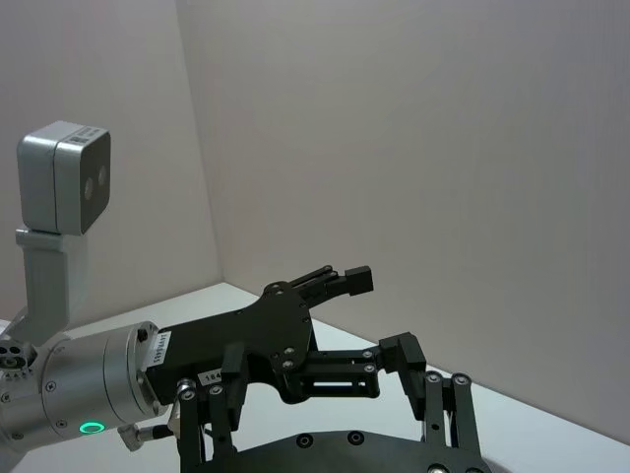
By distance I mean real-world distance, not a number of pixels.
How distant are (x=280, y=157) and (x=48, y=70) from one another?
398 millimetres

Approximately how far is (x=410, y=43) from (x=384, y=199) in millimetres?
174

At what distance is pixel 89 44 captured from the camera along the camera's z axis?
25.43 inches

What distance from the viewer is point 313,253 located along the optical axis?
615 mm

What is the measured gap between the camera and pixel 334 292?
0.280 metres

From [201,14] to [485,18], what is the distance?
53.3cm

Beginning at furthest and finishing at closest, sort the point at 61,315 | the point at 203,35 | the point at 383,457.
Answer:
the point at 203,35, the point at 61,315, the point at 383,457

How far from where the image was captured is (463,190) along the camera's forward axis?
1.295 ft

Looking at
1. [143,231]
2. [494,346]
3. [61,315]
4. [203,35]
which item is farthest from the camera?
[143,231]

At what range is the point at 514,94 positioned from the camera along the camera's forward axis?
1.094 ft

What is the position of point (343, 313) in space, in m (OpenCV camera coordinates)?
(0.047, 0.118, 0.597)

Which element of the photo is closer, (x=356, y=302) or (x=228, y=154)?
(x=356, y=302)

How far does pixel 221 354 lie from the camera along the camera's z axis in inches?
8.28

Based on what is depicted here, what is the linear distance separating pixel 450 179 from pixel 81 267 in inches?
13.44

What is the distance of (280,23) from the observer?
0.537 m

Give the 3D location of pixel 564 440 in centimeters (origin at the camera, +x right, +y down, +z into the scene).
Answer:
(22.6, 18.3, 34.5)

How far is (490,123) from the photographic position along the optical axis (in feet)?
1.167

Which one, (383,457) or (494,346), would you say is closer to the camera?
(383,457)

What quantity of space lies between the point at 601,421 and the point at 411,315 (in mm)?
208

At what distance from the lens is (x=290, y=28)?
0.524 metres

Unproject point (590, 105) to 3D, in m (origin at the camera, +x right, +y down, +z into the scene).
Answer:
(0.212, -0.100, 0.294)

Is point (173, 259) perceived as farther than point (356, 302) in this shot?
Yes

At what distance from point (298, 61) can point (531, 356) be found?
453 millimetres
